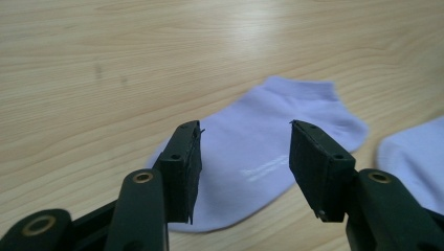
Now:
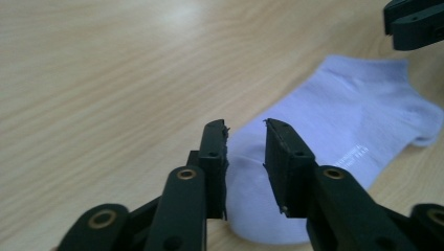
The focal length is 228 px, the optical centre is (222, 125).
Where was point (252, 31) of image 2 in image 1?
[395, 62]
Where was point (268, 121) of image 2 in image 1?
on the gripper
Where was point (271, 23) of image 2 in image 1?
[412, 58]
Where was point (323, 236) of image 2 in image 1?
on the gripper
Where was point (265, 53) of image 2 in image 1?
[408, 83]
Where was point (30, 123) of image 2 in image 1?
[235, 97]
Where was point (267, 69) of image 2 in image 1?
[411, 96]
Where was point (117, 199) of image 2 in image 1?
hidden
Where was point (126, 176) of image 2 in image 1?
hidden
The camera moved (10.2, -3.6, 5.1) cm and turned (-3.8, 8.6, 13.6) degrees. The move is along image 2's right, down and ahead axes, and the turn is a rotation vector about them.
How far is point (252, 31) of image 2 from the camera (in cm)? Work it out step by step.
Match in image 1: (395, 62)
Lens distortion: small
Without the rotation = (395, 62) rotated by (3.8, -8.6, -13.6) degrees = (331, 19)
Disparity in x = 331 − 252 = 79 px
Pixels from centre = 331 − 222 = 109 px
Depth = (focal length × move right − pixels from centre × move ahead) / disparity = (228 × 10.2 − 109 × 5.1) / 79 = (2325.6 − 555.9) / 79 = 1769.7 / 79 = 22.4 cm
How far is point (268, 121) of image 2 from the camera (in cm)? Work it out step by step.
Match in image 1: it moves with the camera, so can't triangulate
Depth by eye ≈ 10.4 cm
